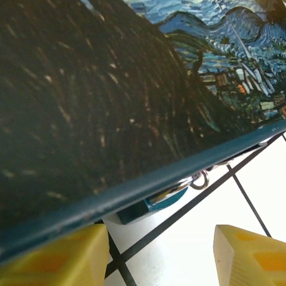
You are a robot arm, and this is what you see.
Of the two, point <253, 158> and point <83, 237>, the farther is point <253, 158>.
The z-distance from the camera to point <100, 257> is 8.5 centimeters.
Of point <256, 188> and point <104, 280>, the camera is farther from point <256, 188>.
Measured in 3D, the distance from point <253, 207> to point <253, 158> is 4.1 centimeters.
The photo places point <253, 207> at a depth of 16.5 centimeters.
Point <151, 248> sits 11.5 centimeters from the camera.
